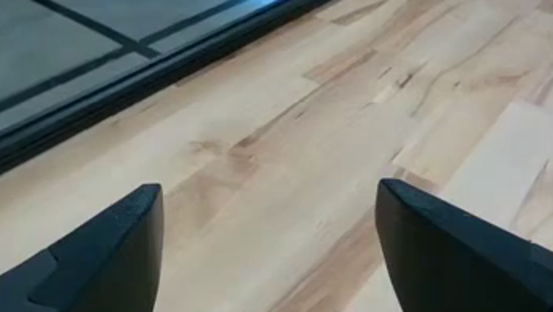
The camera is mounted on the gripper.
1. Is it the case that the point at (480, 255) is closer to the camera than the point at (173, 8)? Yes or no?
yes
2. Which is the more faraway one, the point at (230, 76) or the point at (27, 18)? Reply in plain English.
My answer is the point at (27, 18).
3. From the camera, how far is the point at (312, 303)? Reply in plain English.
It's about 280 mm away.
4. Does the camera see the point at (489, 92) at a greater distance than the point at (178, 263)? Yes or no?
yes
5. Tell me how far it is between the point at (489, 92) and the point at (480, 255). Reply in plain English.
My estimate is 421 mm.
